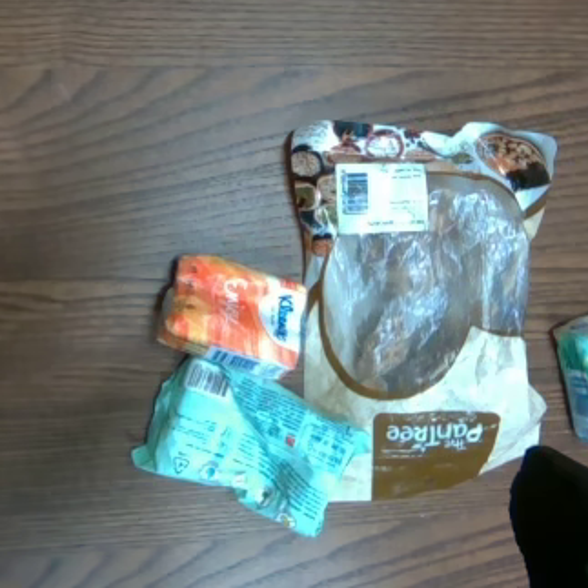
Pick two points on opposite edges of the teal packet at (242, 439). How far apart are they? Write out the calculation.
True size ≈ 10.9 cm
Endpoints: (156, 404), (338, 479)
Size in pixels = √((338 − 156)² + (479 − 404)²) = 197 px
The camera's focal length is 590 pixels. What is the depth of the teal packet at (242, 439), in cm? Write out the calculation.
Distance = focal length × true size / size in pixels = 590 × 10.9 / 197 = 32.6 cm
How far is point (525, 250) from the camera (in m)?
0.32
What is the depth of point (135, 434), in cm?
34.8
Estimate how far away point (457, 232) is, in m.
0.33
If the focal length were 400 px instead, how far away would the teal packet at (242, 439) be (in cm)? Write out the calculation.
Distance = focal length × true size / size in pixels = 400 × 10.9 / 197 = 22.1 cm
